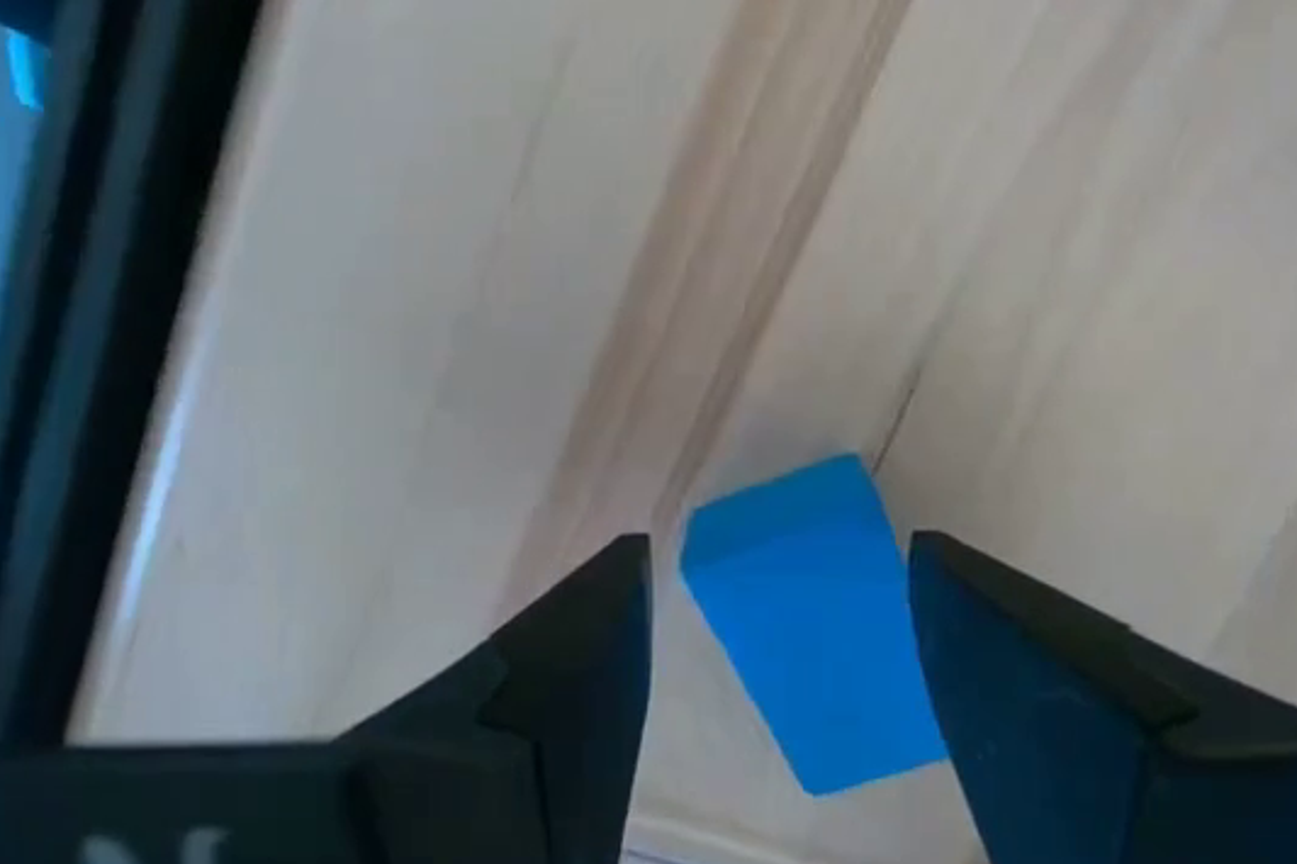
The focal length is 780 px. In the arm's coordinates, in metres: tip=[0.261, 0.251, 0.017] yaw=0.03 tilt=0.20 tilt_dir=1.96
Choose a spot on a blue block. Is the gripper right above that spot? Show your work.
Blue block: pixel (816, 619)
Where the gripper would land: (778, 566)
Gap right in the image ≈ 0.006 m
Gap up in the image ≈ -0.008 m
Image right, in the arm's axes = (cos(yaw), sin(yaw)) = (cos(0.03), sin(0.03)) = (1.000, 0.030)
Image up, in the arm's axes = (-sin(yaw), cos(yaw)) = (-0.030, 1.000)
Move = gap right × image right + gap up × image up = 0.006 × (1.000, 0.030) + (-0.008) × (-0.030, 1.000) = (0.006, -0.008) m
New position = tip + move = (0.261, 0.251) + (0.006, -0.008) = (0.267, 0.243) m
Length of the move = √(0.006² + (-0.008)²) = 0.010 m
Lined up (within 0.02 m)? 0.010 < 0.02, so yes
